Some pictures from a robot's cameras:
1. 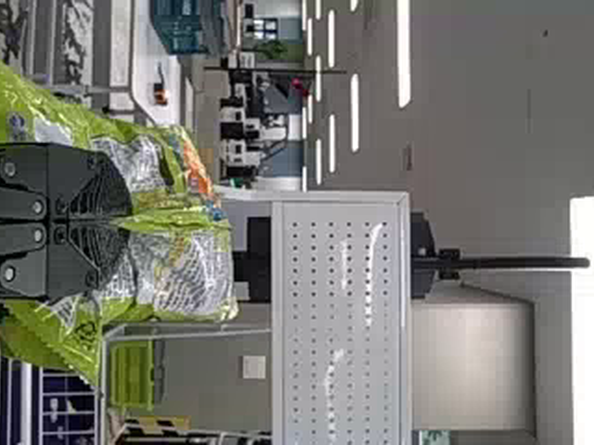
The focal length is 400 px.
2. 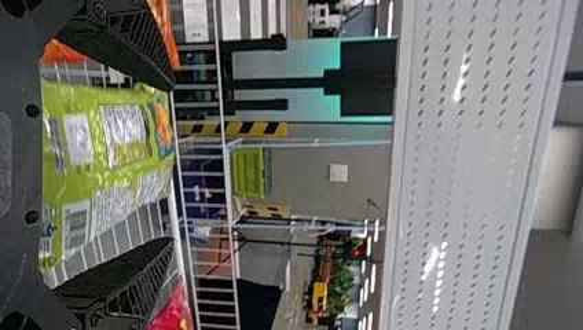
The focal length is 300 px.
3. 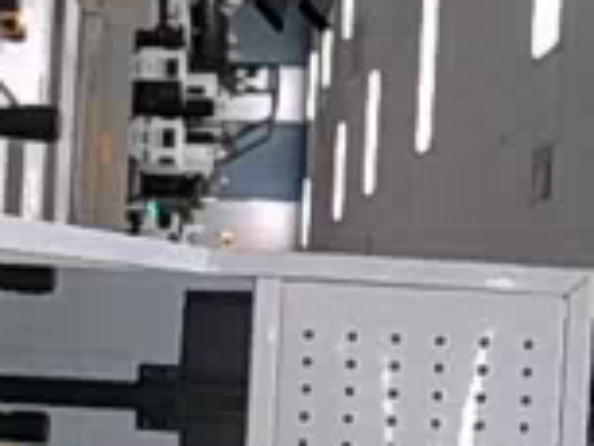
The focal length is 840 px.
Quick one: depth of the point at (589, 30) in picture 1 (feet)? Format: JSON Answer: {"value_ft": 6.7}
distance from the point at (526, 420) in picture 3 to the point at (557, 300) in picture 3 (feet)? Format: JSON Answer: {"value_ft": 0.2}
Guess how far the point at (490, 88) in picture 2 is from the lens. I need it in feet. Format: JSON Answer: {"value_ft": 1.2}
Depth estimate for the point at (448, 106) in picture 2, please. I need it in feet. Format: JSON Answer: {"value_ft": 1.3}
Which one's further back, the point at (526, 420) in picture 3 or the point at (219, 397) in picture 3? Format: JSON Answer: {"value": "point at (219, 397) in picture 3"}
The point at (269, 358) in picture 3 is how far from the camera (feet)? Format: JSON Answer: {"value_ft": 1.6}
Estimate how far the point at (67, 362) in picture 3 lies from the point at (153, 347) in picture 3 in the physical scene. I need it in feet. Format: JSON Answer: {"value_ft": 0.8}
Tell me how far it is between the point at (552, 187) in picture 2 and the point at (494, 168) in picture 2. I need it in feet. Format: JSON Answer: {"value_ft": 6.8}
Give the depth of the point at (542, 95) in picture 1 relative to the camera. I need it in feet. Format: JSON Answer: {"value_ft": 7.7}
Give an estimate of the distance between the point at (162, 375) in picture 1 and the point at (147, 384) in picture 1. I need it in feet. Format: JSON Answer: {"value_ft": 0.5}
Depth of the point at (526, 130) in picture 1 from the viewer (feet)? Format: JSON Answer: {"value_ft": 8.1}
